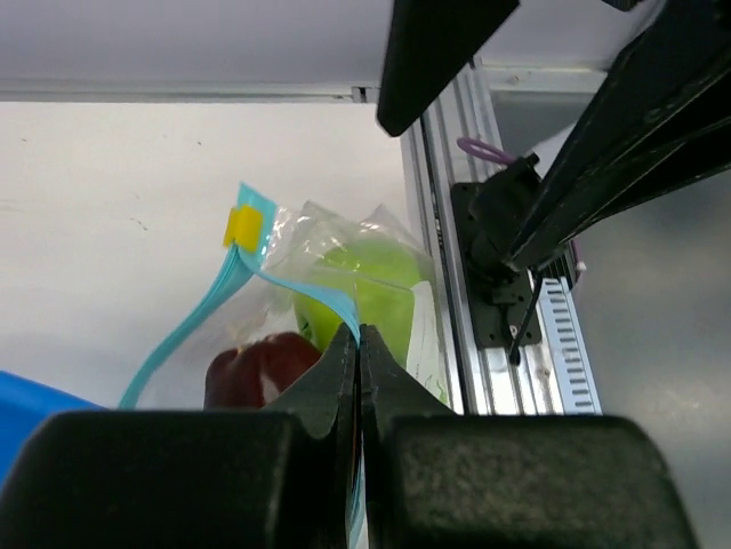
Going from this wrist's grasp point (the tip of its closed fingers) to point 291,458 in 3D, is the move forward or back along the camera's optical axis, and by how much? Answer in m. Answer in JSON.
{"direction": "back", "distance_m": 0.115}

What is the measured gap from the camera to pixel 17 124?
1.698 ft

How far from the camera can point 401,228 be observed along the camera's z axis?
51.2 centimetres

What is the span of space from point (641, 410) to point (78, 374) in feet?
1.84

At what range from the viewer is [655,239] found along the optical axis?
539 mm

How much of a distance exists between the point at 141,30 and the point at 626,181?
615mm

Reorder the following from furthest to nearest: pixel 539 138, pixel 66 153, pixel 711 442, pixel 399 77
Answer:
pixel 539 138 → pixel 66 153 → pixel 711 442 → pixel 399 77

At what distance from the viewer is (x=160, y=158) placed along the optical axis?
0.52 metres

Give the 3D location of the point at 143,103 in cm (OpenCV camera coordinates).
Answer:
(-27.8, -21.7, 54.8)

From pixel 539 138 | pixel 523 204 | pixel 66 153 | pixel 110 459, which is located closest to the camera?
pixel 110 459

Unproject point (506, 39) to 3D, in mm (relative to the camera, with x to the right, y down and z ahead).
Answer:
(192, -330, 609)

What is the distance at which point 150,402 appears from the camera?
0.42m

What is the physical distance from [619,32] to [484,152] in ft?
0.97

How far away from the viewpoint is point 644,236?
540mm

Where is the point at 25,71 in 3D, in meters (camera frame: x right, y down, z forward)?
(-0.448, -0.271, 0.578)

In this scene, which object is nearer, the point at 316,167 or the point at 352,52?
the point at 316,167

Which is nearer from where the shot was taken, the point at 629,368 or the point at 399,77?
the point at 399,77

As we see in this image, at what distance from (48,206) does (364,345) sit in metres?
0.51

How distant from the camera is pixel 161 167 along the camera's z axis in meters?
0.51

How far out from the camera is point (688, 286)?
51.7 centimetres

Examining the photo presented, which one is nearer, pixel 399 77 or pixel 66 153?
pixel 399 77

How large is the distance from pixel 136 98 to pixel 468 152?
428 mm

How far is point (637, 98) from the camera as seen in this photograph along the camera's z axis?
0.09 m

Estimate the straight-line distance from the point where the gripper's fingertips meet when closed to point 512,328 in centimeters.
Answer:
35.3

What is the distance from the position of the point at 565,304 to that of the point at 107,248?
50.0cm

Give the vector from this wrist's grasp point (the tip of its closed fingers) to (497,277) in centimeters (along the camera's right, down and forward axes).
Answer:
(14.0, -2.1, 32.4)

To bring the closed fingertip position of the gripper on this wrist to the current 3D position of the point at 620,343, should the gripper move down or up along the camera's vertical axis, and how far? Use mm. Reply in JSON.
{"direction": "down", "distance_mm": 52}
